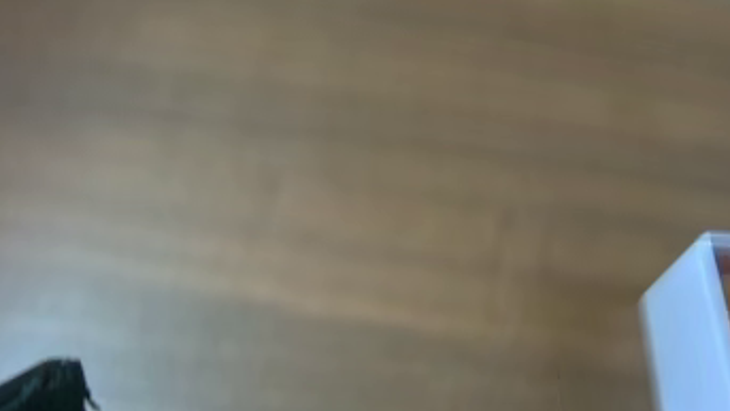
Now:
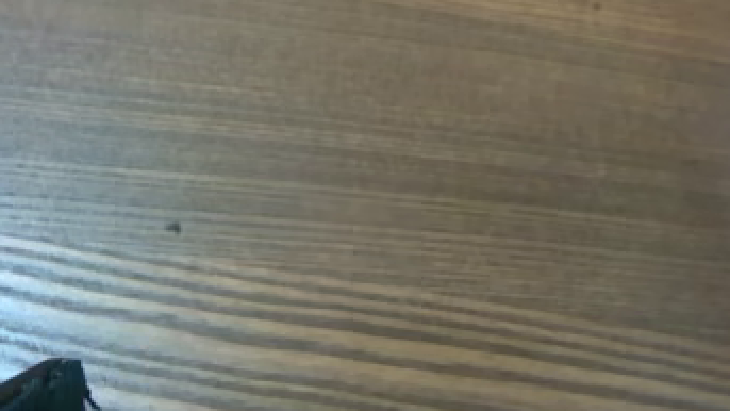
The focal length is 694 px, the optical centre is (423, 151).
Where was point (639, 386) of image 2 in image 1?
out of view
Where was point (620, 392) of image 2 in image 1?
out of view
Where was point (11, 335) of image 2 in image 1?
out of view
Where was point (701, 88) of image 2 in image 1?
[563, 384]
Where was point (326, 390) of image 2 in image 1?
out of view
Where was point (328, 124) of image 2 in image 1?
out of view
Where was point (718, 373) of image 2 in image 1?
out of view
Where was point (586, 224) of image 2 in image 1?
out of view
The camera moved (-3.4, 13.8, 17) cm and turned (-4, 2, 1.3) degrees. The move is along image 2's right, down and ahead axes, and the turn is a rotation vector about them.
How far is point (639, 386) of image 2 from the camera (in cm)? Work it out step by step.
In image 1: out of view, so can't triangulate
Depth ≈ 20.2 cm
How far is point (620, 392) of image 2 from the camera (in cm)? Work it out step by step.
In image 1: out of view, so can't triangulate
Depth ≈ 20.0 cm
